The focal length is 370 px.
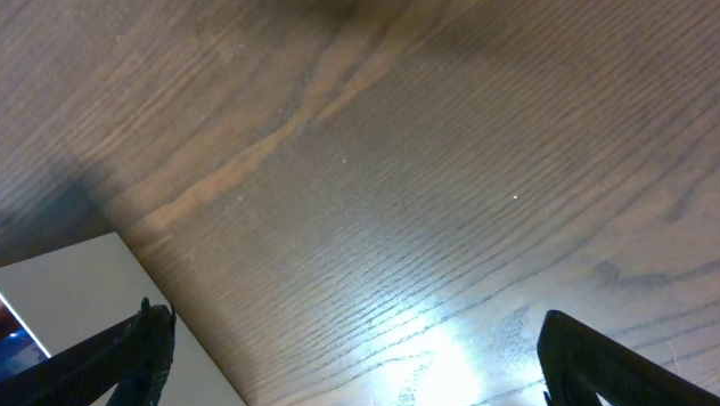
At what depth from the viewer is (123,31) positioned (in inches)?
10.03

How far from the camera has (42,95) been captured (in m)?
0.272

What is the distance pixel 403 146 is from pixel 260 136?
0.098m

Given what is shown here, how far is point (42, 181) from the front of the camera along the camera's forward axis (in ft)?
0.933

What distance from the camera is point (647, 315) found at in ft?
0.785

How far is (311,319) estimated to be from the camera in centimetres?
27.3

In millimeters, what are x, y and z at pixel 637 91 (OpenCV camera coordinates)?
(164, -66, 218)

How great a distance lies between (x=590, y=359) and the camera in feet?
0.249

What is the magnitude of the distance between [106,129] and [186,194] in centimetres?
7.7

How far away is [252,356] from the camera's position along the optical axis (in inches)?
11.23

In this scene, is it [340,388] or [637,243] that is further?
[340,388]

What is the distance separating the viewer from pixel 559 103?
225 mm

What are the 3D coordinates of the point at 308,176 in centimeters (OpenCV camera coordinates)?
(-3.6, -1.8, 25.4)

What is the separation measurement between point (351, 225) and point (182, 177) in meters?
0.128

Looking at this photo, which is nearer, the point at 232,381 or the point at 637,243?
the point at 637,243

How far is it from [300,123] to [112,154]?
0.148 meters

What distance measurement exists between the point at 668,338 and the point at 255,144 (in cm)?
30.1

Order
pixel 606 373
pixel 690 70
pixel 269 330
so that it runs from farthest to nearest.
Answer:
1. pixel 269 330
2. pixel 690 70
3. pixel 606 373

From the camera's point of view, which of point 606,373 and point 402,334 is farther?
point 402,334

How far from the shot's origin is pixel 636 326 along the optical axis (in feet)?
0.792

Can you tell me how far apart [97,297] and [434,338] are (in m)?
0.229

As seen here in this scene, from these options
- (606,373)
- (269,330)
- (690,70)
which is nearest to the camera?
(606,373)

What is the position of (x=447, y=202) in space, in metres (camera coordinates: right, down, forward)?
(0.057, 0.000, 0.244)
